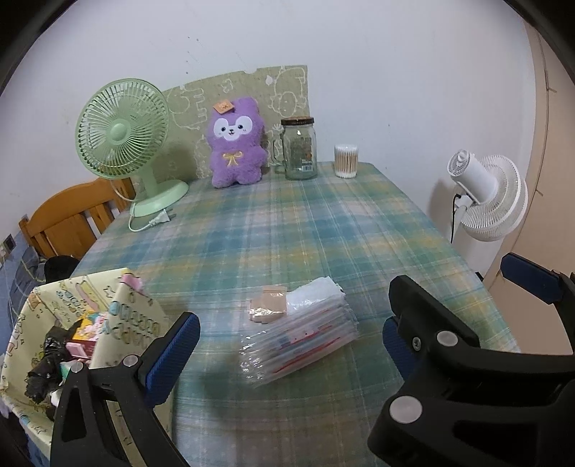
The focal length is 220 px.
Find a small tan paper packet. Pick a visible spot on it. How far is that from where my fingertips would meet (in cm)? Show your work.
Where the fingertips would meet: at (289, 308), depth ≈ 13.1 cm
Small tan paper packet: at (268, 304), depth ≈ 20.7 cm
Forward = object depth − fingertip depth = 20.7 − 13.1 = 7.6 cm
Right of the fingertips ≈ -2.0 cm
Down from the fingertips ≈ 1.7 cm
Straight-line distance = √(forward² + right² + down²) = √(7.6² + (-2.0)² + 1.7²) = 8.0 cm
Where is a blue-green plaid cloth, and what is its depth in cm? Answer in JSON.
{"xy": [288, 223], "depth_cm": 34.7}
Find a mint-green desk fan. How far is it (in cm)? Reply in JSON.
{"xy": [124, 133], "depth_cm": 28.6}
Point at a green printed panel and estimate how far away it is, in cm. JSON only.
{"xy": [284, 90], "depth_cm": 44.7}
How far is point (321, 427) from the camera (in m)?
0.128
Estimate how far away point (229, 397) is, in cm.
15.2
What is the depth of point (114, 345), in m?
0.096
